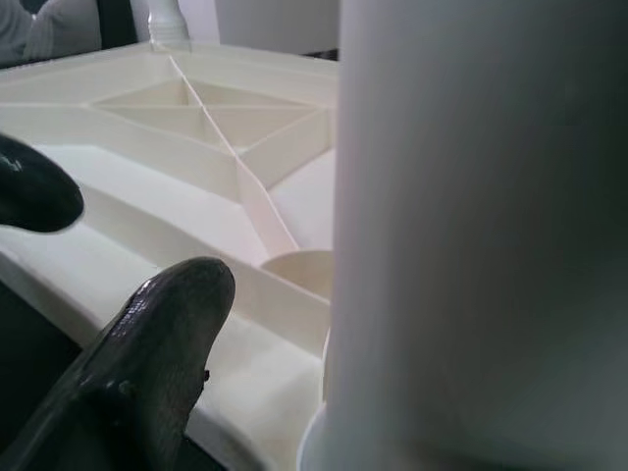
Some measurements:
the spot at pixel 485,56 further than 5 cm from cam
Yes
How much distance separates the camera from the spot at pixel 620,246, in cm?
Estimated at 4.9 cm.
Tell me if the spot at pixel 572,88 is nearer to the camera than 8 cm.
Yes
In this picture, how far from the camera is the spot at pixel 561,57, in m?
The depth is 0.061 m.
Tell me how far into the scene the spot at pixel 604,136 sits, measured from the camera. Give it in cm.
I'd estimate 6.0 cm.
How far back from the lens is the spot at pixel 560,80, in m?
The depth is 0.061 m.
